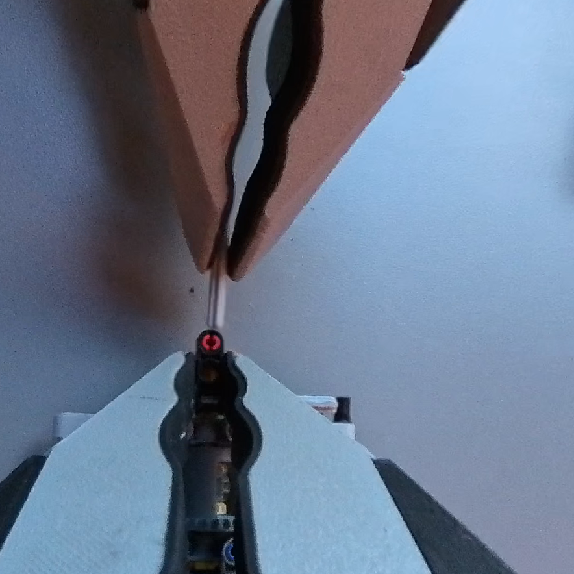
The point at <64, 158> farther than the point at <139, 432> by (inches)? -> 3.1
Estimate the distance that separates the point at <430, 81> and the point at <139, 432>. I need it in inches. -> 7.0
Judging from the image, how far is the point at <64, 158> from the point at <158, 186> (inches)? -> 1.2
